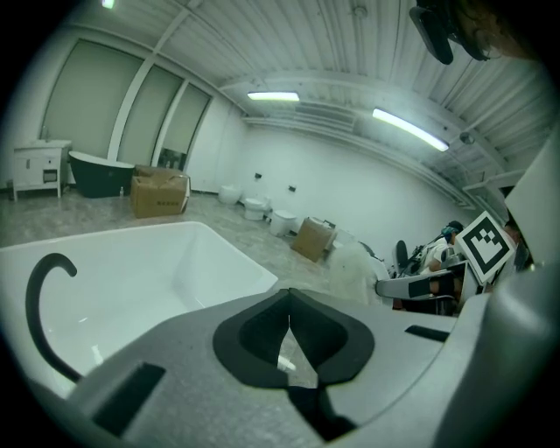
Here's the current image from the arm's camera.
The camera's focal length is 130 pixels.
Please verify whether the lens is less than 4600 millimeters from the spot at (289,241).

Yep

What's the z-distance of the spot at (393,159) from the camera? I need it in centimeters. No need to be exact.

Around 207 centimeters.

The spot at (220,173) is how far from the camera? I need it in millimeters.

It's roughly 3690 millimeters from the lens.

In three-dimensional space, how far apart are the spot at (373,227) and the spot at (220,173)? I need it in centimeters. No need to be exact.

439 centimeters

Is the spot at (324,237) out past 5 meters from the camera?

Nope

